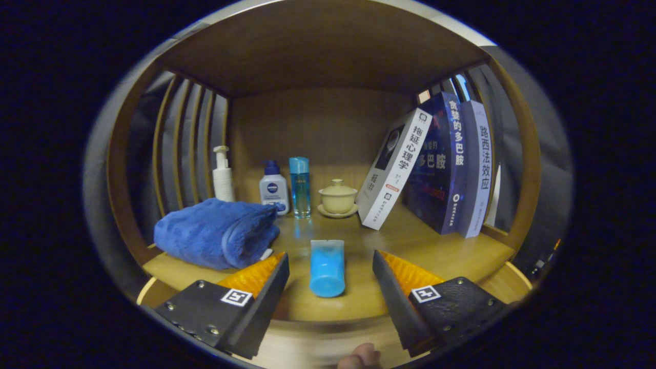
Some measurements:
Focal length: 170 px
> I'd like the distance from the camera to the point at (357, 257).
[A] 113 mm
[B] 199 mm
B
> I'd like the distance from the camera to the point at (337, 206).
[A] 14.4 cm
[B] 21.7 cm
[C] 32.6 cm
C
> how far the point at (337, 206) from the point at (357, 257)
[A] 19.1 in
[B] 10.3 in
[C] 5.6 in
C
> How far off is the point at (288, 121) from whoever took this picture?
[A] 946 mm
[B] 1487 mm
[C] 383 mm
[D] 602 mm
C
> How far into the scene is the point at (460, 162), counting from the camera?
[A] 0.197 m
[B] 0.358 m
A
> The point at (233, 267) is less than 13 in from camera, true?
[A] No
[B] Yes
B
